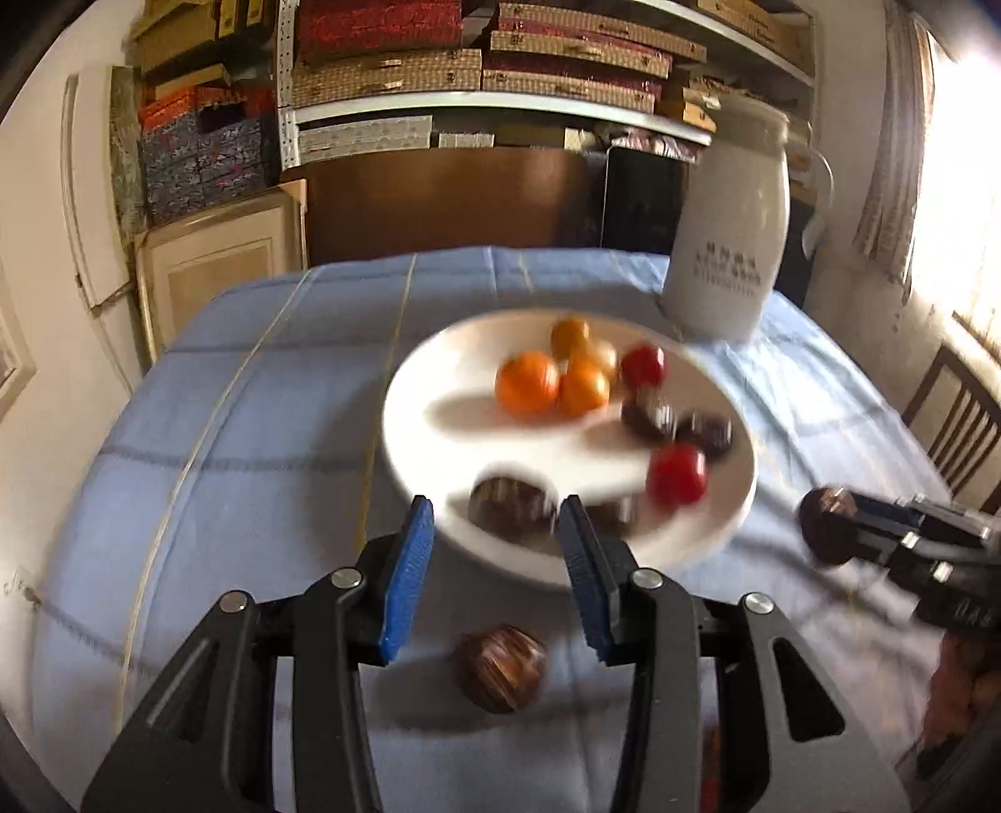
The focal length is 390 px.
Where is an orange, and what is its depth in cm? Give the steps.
Position in the image: (526, 385)
Endpoints: (527, 351), (527, 416)
Apparent size = 416 - 351 = 65 px
Real size ~ 4.4 cm
Depth = focal length * real size / apparent size = 390 * 4.4 / 65 = 26.4 cm
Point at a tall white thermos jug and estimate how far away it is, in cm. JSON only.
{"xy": [735, 212], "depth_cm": 31.1}
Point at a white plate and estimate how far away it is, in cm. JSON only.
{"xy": [446, 430], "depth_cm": 25.9}
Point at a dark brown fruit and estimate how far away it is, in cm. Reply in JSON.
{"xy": [502, 665], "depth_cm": 12.0}
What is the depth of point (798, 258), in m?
1.046
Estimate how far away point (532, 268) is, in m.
0.513
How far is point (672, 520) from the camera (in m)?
0.207
